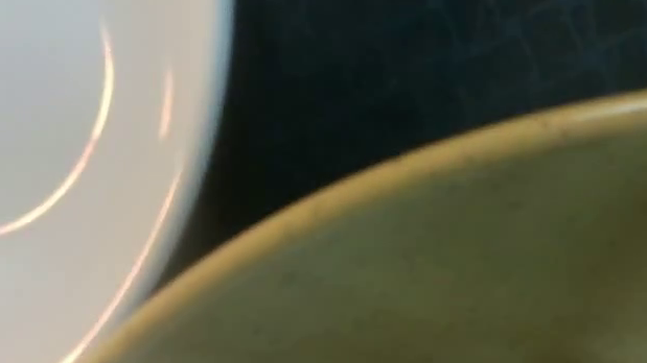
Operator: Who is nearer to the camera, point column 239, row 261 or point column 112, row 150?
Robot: point column 239, row 261
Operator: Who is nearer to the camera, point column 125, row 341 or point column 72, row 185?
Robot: point column 125, row 341
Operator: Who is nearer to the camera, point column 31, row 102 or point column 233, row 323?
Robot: point column 233, row 323
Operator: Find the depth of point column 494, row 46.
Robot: 17.1 centimetres
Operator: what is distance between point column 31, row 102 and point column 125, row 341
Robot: 9.3 centimetres
